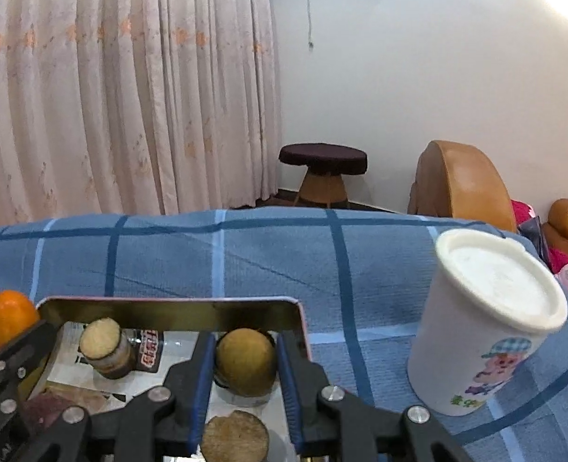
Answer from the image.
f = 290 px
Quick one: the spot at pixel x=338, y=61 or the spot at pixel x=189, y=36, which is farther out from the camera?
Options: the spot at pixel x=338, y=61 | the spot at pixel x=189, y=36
the spot at pixel x=338, y=61
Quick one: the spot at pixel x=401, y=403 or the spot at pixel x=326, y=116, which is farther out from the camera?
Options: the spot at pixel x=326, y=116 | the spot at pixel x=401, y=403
the spot at pixel x=326, y=116
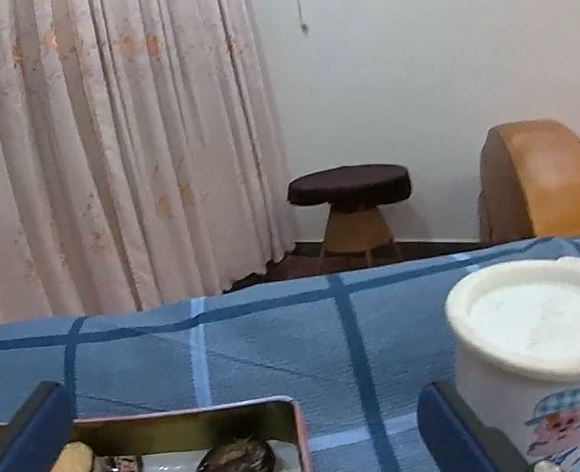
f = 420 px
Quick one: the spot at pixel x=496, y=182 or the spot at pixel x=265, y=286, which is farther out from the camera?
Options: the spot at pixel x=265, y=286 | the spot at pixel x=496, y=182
the spot at pixel x=496, y=182
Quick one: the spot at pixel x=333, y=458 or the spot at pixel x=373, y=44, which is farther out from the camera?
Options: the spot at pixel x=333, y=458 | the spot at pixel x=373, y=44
the spot at pixel x=373, y=44
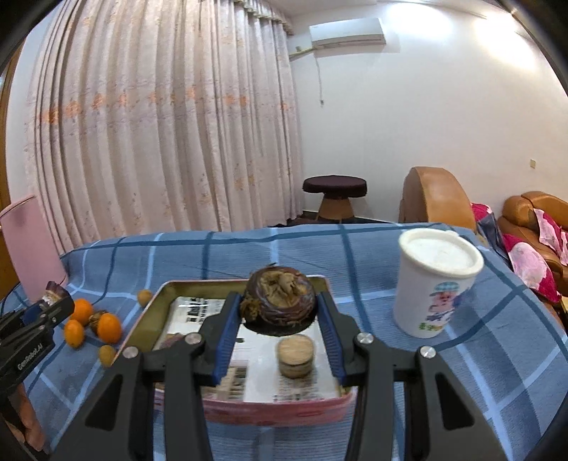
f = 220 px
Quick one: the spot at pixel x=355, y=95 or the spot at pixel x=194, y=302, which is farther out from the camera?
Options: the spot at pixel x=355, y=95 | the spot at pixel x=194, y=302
the spot at pixel x=355, y=95
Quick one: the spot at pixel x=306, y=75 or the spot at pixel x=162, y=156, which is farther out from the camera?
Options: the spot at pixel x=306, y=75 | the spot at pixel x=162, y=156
the spot at pixel x=306, y=75
